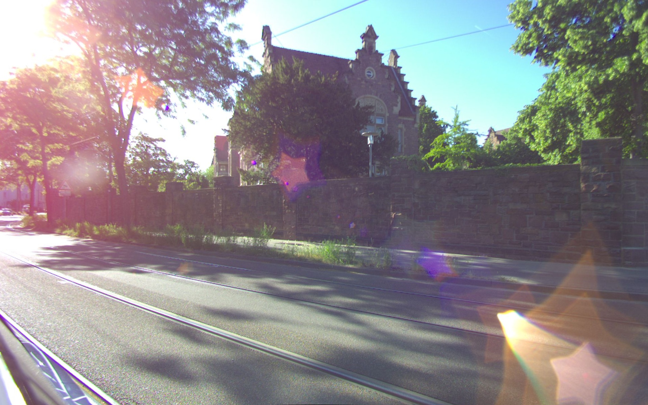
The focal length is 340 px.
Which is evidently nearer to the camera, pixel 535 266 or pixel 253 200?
pixel 535 266

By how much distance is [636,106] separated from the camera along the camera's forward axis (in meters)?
14.0

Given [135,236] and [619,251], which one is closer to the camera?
[619,251]

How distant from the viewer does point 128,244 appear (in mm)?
14284

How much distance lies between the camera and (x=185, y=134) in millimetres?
19896

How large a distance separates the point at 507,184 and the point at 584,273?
107 inches

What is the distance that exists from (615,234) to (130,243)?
16.0 meters

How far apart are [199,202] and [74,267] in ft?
29.1

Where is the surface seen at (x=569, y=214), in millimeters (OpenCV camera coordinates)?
(5896, 300, 7910)

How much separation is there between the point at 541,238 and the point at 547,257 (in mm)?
466

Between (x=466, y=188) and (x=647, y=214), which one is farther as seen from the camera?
(x=466, y=188)

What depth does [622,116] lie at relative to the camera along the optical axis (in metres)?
16.1

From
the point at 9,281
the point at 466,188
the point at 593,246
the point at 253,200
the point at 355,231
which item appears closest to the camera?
the point at 9,281

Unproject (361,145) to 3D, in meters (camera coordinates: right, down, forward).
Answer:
(2.31, -2.93, 18.04)

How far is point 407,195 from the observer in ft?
33.7

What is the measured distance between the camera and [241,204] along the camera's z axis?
15.4 m

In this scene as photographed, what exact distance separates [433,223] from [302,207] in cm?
517

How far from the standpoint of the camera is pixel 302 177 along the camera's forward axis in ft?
44.5

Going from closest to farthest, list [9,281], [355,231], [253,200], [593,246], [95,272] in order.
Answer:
[9,281]
[593,246]
[95,272]
[355,231]
[253,200]

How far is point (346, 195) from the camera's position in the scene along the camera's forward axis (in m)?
11.8

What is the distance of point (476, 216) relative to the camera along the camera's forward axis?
918 cm

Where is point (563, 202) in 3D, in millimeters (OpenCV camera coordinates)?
(5797, 24, 7989)

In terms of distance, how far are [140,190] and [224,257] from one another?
15.4m
